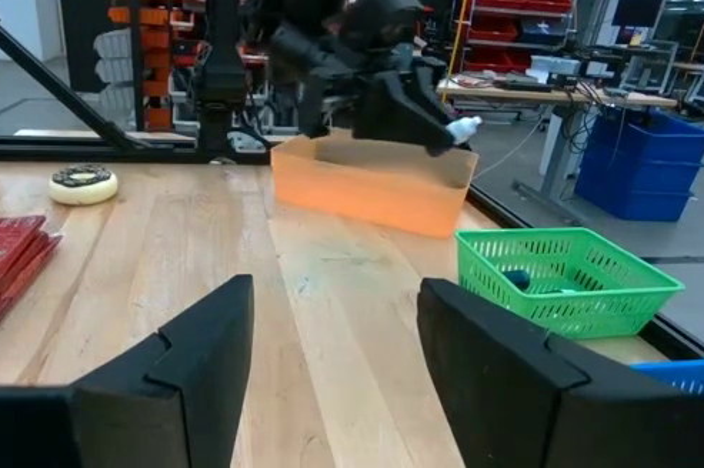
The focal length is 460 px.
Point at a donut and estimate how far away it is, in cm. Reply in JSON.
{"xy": [82, 183], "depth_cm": 59.0}
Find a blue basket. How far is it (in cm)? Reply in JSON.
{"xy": [656, 137], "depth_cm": 254.6}
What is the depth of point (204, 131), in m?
0.74
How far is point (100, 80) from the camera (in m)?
2.83
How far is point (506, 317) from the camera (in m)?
0.08
